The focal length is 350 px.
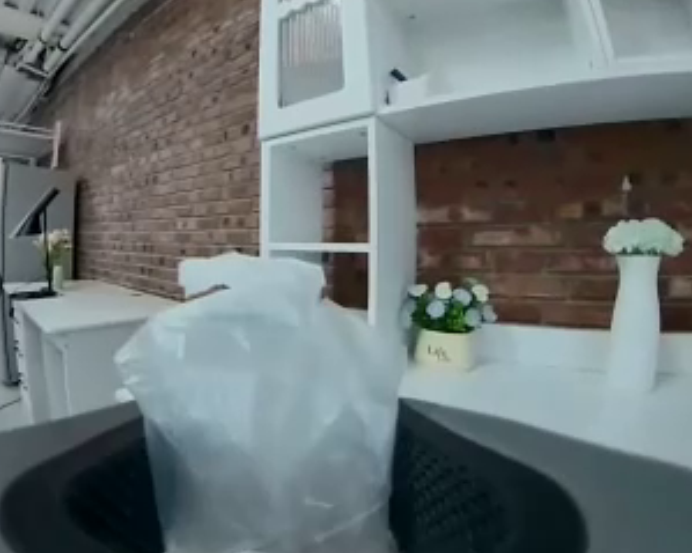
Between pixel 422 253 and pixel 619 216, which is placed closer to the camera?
pixel 619 216

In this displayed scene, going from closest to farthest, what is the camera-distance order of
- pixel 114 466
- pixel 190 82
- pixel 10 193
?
pixel 114 466 → pixel 190 82 → pixel 10 193

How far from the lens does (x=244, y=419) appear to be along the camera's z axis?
0.068 metres

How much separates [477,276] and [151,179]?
5.012 feet

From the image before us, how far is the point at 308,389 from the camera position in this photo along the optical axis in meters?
0.071

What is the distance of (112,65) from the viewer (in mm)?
1740

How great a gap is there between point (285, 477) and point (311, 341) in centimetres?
3.1

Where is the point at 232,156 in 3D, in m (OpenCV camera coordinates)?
(-0.428, -0.457, 1.227)

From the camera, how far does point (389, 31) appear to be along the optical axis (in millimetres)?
671

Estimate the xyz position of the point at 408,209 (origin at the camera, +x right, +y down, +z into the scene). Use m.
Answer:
(0.143, -0.149, 0.782)

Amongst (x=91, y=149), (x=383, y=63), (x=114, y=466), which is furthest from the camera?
(x=91, y=149)

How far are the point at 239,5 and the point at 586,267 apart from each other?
5.009 ft

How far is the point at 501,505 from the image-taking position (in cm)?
5.8

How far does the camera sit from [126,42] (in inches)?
64.46

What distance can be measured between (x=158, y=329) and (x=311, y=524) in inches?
2.33

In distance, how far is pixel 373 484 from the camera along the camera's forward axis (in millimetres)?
82

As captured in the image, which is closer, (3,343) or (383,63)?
(383,63)

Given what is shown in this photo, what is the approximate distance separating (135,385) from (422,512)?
0.074 meters

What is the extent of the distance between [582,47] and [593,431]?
62.6 centimetres

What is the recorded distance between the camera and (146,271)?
1.583 m

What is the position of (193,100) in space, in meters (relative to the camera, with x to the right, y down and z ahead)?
(-0.666, -0.775, 1.323)

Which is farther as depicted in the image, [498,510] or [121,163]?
[121,163]

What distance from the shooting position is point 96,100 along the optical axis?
187.3 cm
